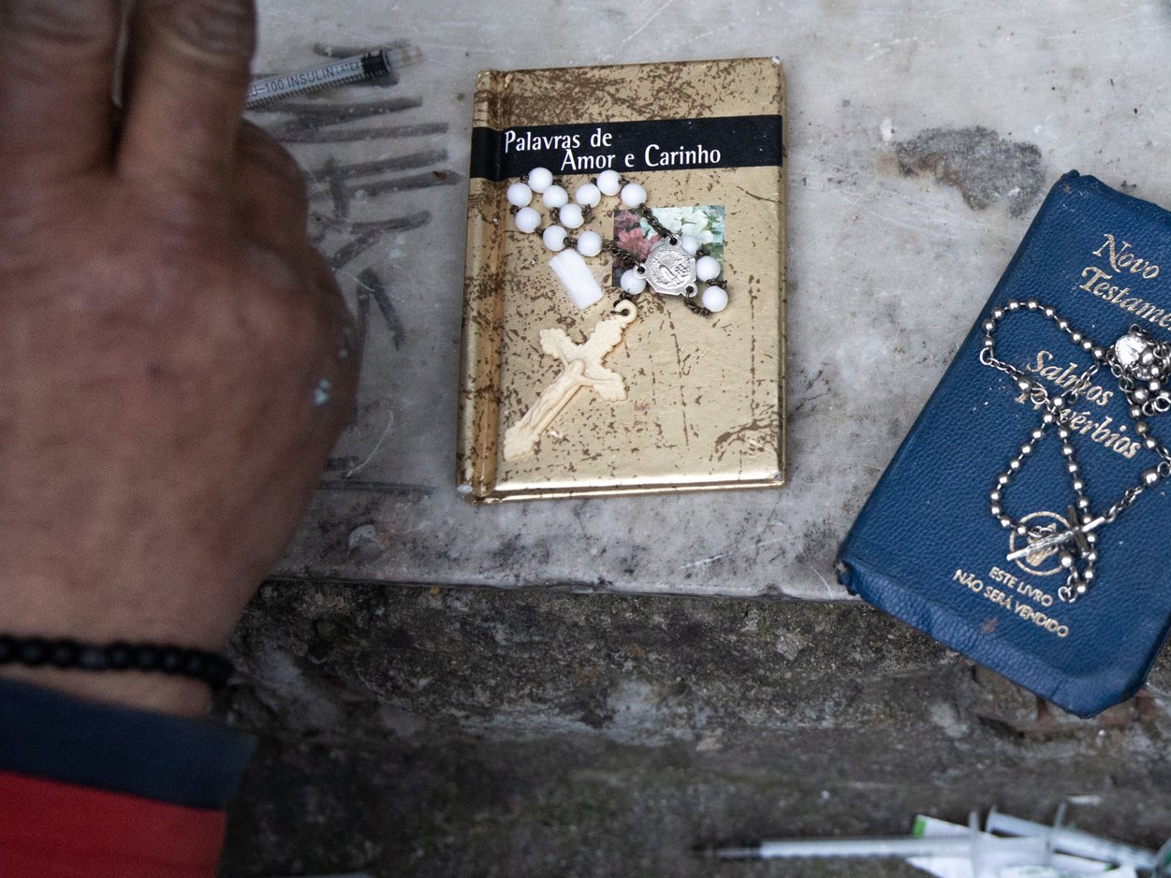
Question: Compare the gold covered book at pixel 625,284 with the black beaded bracelet: which one is closer to the camera? Use a full sentence.
Answer: In the depth comparison of the gold covered book at pixel 625,284 and the black beaded bracelet, the closer one is the black beaded bracelet.

Question: What's the depth of the point at 1034,472 in this frame? Use a full sentence.
Answer: The z-distance from the camera to the point at 1034,472 is 37.0 centimetres.

Question: Can you tell how far the blue leather book at pixel 992,421 is from the camera? Use a full sentence.
Answer: The blue leather book at pixel 992,421 sits 37.5 centimetres from the camera.

